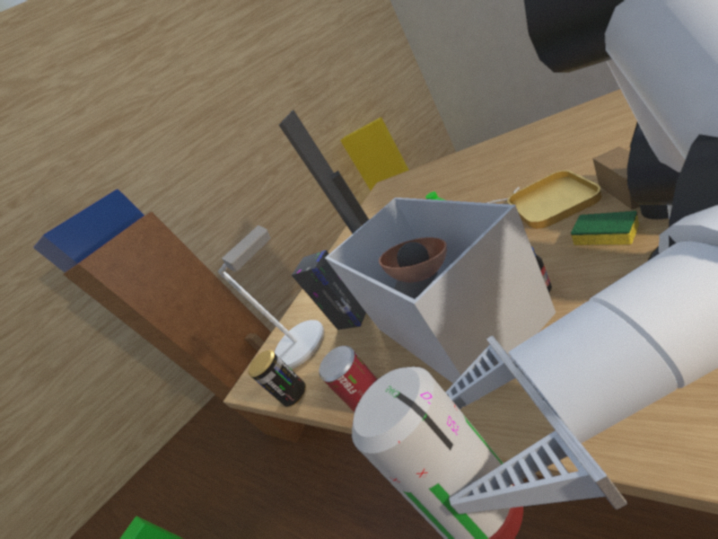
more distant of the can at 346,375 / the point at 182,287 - The point at 182,287.
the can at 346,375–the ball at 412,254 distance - 23 cm.
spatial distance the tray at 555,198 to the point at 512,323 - 43 cm.
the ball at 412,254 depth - 59 cm.
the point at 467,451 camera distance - 20 cm.
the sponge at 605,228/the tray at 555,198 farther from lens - The tray.
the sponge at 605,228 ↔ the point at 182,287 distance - 152 cm.
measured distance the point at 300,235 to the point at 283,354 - 208 cm.
